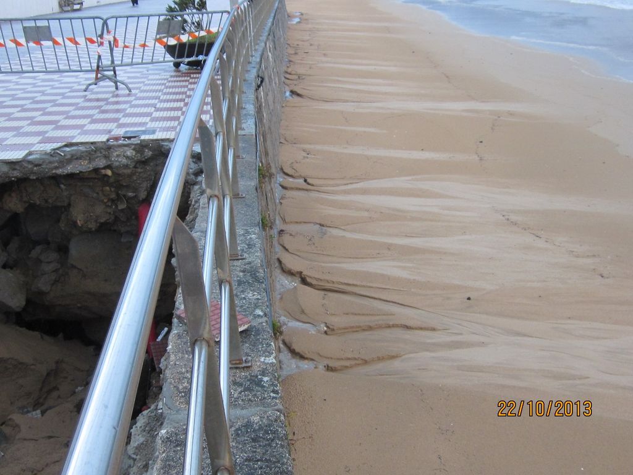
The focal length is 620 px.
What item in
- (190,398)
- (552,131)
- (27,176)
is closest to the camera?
(190,398)

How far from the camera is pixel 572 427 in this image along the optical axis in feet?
10.3

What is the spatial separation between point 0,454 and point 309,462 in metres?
2.79

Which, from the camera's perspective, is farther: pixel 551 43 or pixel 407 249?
pixel 551 43

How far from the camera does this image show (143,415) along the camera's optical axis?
233 centimetres

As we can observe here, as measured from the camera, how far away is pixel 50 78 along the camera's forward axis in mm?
8305

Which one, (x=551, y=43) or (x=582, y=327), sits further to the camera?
(x=551, y=43)

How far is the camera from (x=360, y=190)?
6.42 meters

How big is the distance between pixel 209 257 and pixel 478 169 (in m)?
5.77

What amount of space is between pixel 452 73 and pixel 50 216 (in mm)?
8775

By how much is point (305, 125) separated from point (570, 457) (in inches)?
248

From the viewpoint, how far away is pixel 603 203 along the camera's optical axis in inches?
245

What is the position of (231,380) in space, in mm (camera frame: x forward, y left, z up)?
(2211, 301, -508)

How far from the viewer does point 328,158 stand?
24.1 ft

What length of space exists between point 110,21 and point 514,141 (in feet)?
44.4

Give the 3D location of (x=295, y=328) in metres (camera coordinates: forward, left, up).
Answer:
(3.96, 0.14, -0.58)

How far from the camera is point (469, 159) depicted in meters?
7.43

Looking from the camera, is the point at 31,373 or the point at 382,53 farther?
the point at 382,53

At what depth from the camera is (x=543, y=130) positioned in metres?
8.56

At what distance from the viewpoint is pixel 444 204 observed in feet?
20.0

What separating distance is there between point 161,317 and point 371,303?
239 centimetres

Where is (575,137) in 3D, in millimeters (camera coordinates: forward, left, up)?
(8289, -3440, 1327)

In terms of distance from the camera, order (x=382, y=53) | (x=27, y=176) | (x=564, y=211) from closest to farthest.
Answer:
(x=27, y=176)
(x=564, y=211)
(x=382, y=53)
